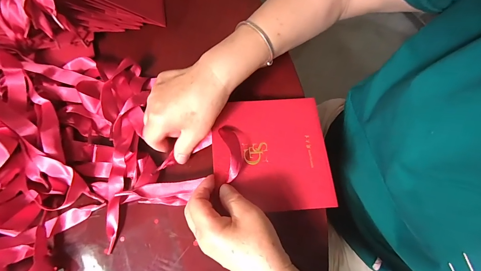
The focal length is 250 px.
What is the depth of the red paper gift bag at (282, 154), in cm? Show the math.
Opposite edges: (212, 154), (327, 154)
Actual size ≈ 13.8 cm
Size in pixels = 327 - 212 = 115 px
Distance from the camera = focal length × actual size / size in pixels = 250 × 13.8 / 115 = 30.0 cm
